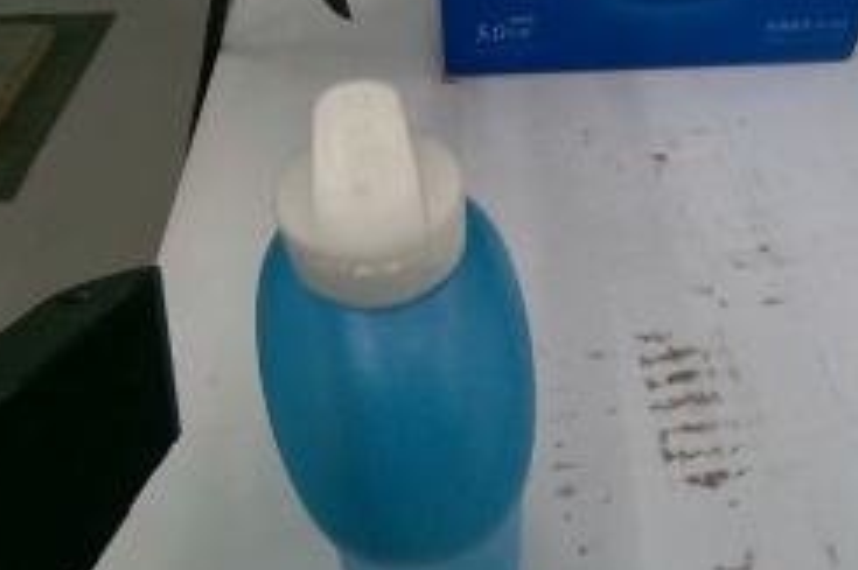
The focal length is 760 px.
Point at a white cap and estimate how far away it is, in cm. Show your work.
Location: (372, 204)
Endpoints: (371, 82), (371, 305)
Apparent size = 305 - 82 = 223 px
Physical size: about 3.9 cm
Distance = focal length * physical size / apparent size = 760 * 3.9 / 223 = 13.3 cm
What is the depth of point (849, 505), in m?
0.28
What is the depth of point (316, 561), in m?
0.28
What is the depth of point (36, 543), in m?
0.07
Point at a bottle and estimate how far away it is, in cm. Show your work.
Location: (393, 326)
Endpoints: (264, 375), (530, 375)
Apparent size = 530 - 264 = 266 px
Physical size: about 4.9 cm
Distance = focal length * physical size / apparent size = 760 * 4.9 / 266 = 14.0 cm
